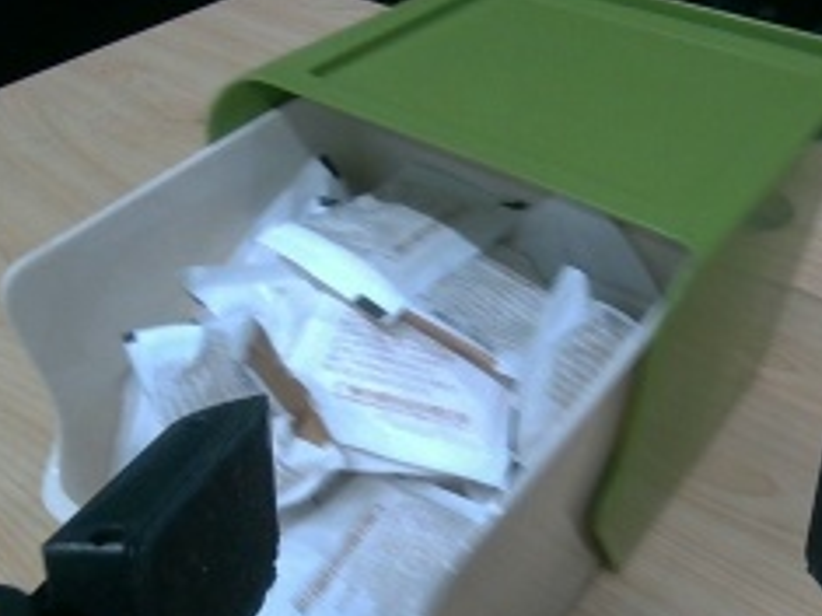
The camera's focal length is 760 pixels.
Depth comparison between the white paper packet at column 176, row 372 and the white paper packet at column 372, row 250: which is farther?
Depth comparison of the white paper packet at column 176, row 372 and the white paper packet at column 372, row 250: the farther is the white paper packet at column 372, row 250.
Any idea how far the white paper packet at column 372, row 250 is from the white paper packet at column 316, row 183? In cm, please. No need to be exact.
The white paper packet at column 316, row 183 lies at a distance from the white paper packet at column 372, row 250 of about 4 centimetres.
